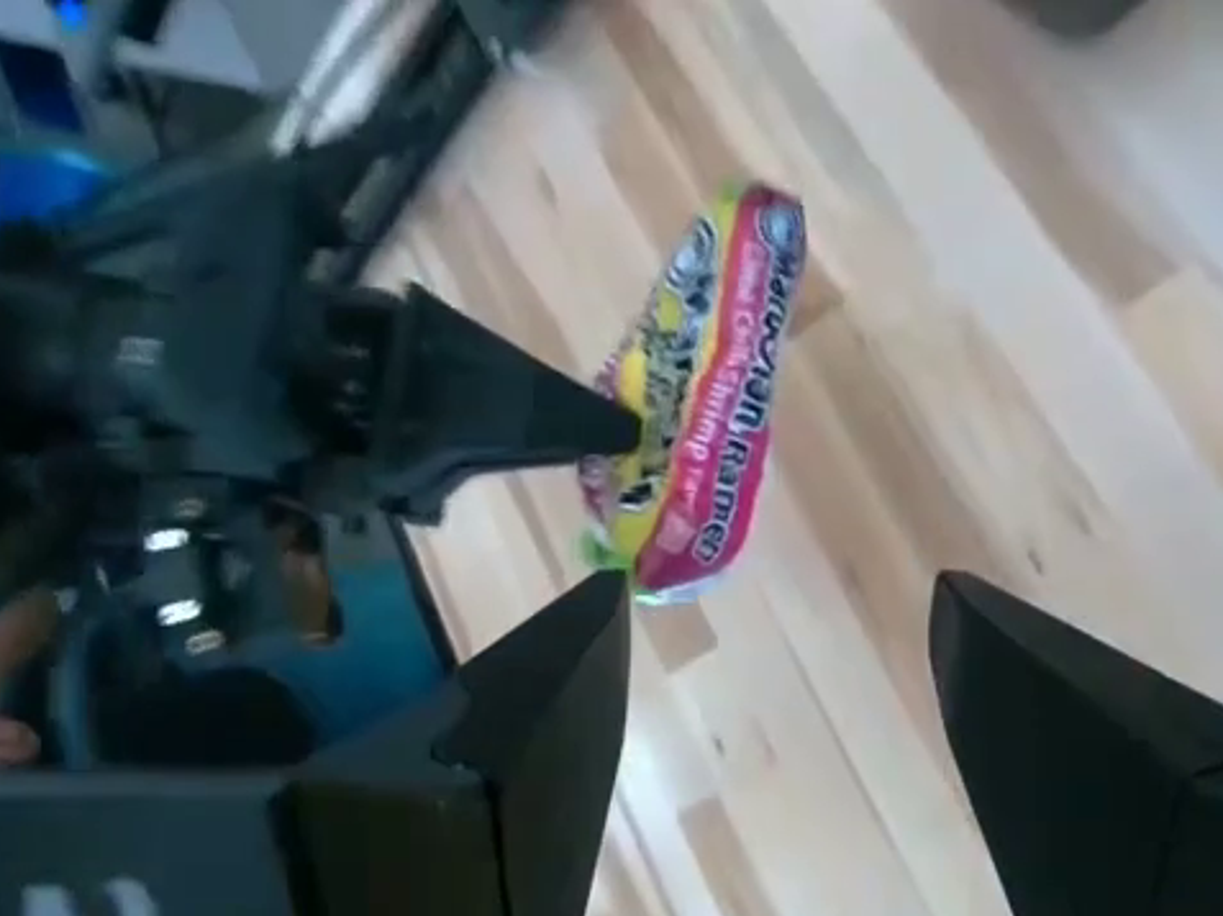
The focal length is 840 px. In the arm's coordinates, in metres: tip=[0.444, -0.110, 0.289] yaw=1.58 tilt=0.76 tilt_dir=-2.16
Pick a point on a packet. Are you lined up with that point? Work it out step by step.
Packet: pixel (688, 373)
Spot straight below the gripper: (1179, 531)
Gap right in the image ≈ -0.103 m
Gap up in the image ≈ 0.052 m
Image right, in the arm's axes = (cos(yaw), sin(yaw)) = (cos(1.58), sin(1.58)) = (-0.009, 1.000)
Image up, in the arm's axes = (-sin(yaw), cos(yaw)) = (-1.000, -0.009)
Move = gap right × image right + gap up × image up = -0.103 × (-0.009, 1.000) + 0.052 × (-1.000, -0.009) = (-0.051, -0.103) m
New position = tip + move = (0.444, -0.110) + (-0.051, -0.103) = (0.393, -0.213) m
Distance to move = √((-0.051)² + (-0.103)²) = 0.115 m
Lined up (within 0.02 m)? 0.115 ≥ 0.02, so no
